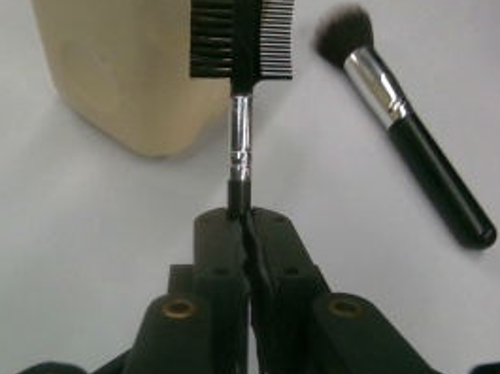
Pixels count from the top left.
The brush handle at pixel (457, 204) is approximately 0.02 m in width.
Measured along its longest side, the brush handle at pixel (457, 204) is about 0.08 m.
